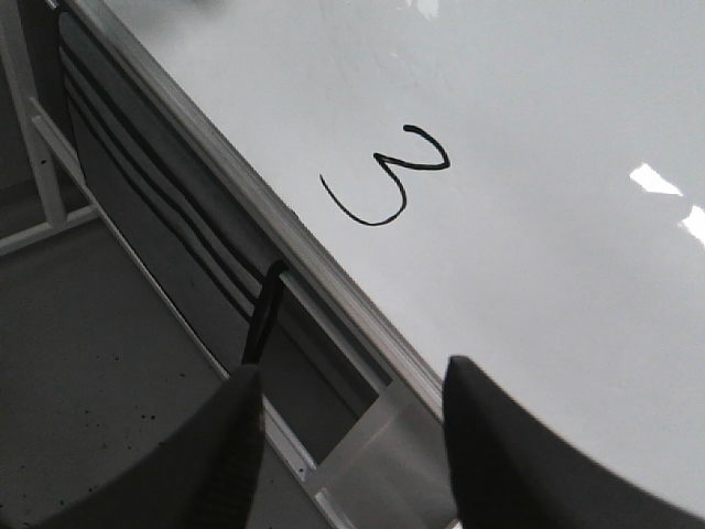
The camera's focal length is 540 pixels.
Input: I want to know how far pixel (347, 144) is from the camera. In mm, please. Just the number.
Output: 345
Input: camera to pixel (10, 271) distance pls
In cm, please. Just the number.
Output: 115.7
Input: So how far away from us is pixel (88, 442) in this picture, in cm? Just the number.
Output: 101.2
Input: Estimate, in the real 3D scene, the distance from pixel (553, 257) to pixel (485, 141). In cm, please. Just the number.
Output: 7.4
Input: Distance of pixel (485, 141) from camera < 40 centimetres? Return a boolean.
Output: True
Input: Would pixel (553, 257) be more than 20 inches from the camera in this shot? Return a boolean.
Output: False
